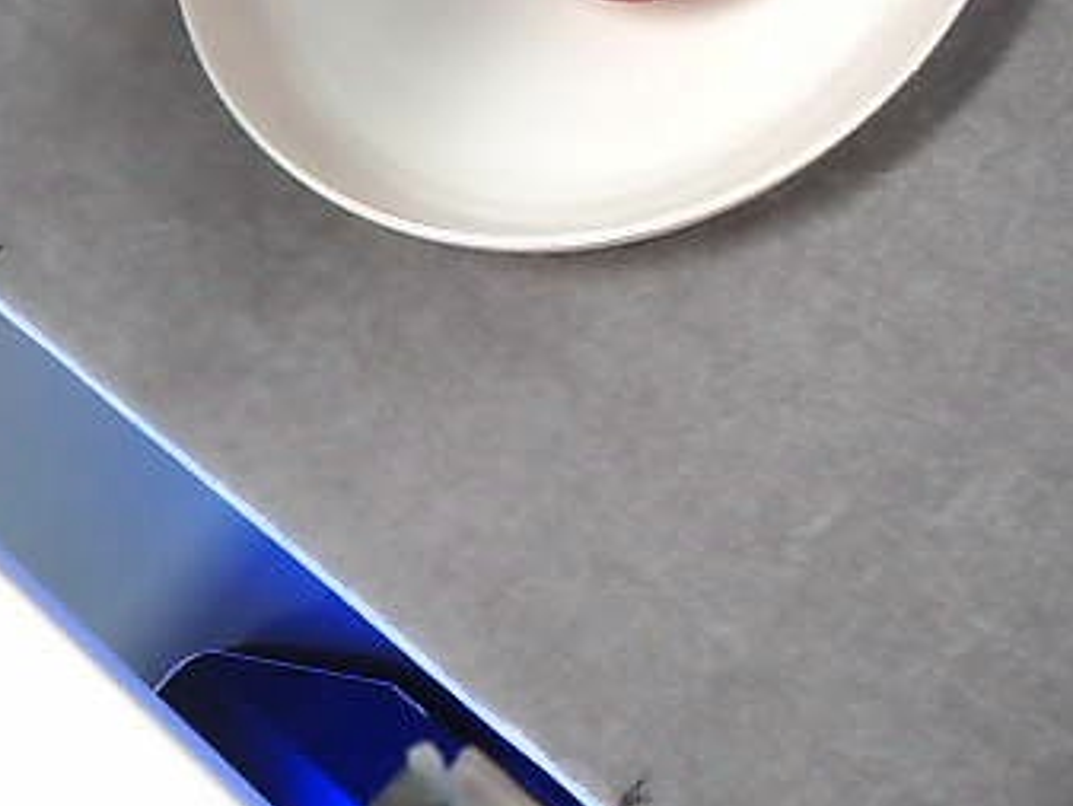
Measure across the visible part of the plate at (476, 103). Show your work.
Real size ≈ 18.6 cm
Opposite edges: (183, 6), (963, 6)
Apparent size = 963 - 183 = 780 px
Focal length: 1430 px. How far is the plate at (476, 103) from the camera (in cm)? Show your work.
Depth = focal length * real size / apparent size = 1430 * 18.6 / 780 = 34.1 cm
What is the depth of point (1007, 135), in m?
0.324
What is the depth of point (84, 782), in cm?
34.3
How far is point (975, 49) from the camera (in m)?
0.331
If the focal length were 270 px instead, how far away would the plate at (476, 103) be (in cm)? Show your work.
Depth = focal length * real size / apparent size = 270 * 18.6 / 780 = 6.4 cm
